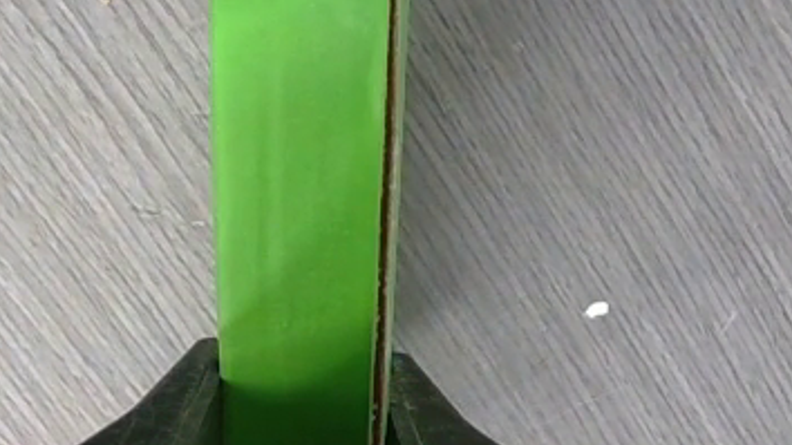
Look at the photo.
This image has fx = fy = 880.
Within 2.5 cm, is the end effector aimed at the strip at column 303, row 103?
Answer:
No.
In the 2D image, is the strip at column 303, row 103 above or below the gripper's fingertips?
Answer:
Above.
